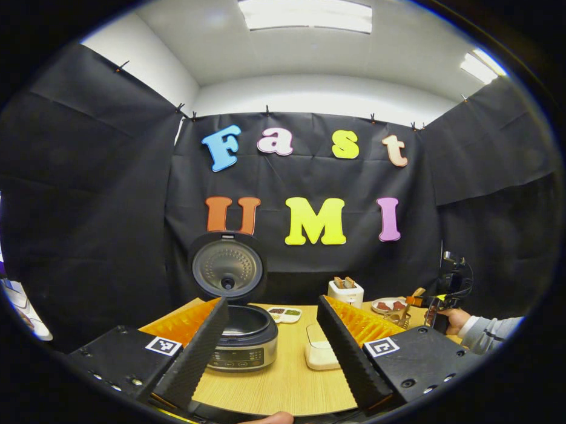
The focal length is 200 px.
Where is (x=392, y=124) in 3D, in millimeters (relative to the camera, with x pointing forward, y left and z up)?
(1206, -869, 793)

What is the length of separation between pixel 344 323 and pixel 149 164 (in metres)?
1.200

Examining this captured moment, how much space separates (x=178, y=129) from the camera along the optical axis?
42.91 inches

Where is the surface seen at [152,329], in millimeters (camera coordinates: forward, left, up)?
(73, 78, -78)

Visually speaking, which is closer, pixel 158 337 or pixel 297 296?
pixel 158 337

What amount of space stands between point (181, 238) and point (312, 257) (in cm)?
76.5

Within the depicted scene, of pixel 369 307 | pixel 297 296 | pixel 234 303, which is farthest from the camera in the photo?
pixel 297 296

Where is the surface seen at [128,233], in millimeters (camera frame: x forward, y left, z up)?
(763, 811, -122)

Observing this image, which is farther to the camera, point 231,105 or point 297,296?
point 231,105

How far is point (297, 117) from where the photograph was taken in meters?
1.193

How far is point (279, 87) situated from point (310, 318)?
2.312 m

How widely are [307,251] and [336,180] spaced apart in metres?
0.516

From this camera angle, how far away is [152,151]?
35.37 inches

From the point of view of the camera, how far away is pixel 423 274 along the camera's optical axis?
0.969 meters

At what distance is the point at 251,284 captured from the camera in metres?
0.523

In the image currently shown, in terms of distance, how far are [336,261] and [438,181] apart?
37.77 inches

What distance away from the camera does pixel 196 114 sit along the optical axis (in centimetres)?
118.2

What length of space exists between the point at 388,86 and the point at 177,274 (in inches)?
118.25

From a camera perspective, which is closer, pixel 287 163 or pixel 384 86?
pixel 287 163

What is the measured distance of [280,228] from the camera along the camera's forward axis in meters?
1.072

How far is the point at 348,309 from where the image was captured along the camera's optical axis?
0.118m

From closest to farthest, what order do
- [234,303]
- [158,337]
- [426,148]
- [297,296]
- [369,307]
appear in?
[158,337] → [234,303] → [369,307] → [297,296] → [426,148]

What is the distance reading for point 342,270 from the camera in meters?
1.019
